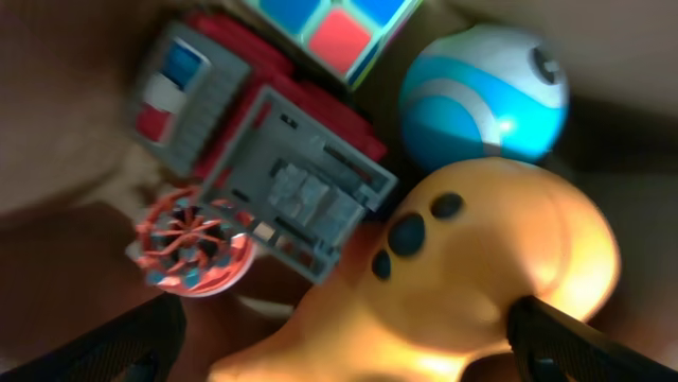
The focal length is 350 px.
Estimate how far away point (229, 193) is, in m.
0.10
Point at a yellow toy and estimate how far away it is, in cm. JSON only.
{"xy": [495, 237], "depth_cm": 9.0}
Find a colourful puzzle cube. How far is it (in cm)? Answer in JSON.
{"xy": [342, 30], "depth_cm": 10.7}
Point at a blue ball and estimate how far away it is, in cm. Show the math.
Location: (483, 101)
Opposite edges: (400, 103), (567, 87)
Size in the image = √((567 - 400)² + (103 - 87)²) = 168 px
True size ≈ 5.6 cm
Depth = focal length × true size / size in the image = 350 × 5.6 / 168 = 11.7 cm
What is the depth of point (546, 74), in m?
0.11
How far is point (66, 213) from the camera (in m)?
0.16
